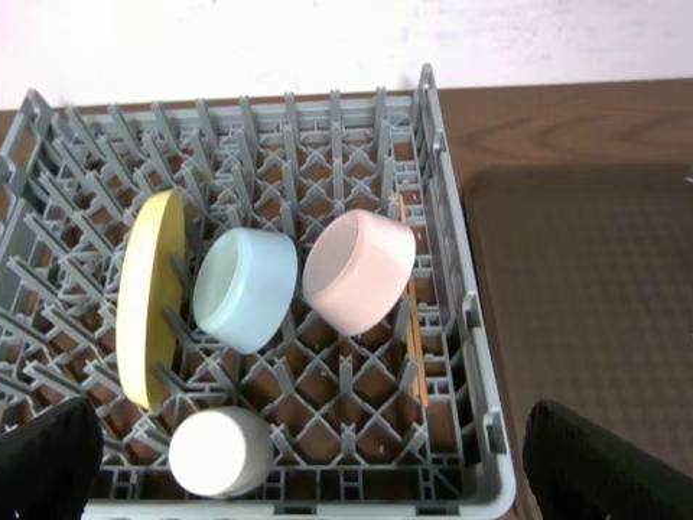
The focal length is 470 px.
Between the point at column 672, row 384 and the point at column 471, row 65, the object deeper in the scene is the point at column 471, row 65.
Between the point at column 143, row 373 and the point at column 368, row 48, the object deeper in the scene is the point at column 368, row 48.
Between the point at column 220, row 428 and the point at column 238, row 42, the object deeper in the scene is the point at column 238, row 42.
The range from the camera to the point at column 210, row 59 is 0.61 meters.
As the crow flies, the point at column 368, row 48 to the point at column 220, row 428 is 0.50 meters.
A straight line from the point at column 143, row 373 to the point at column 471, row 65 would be 0.56 meters long.
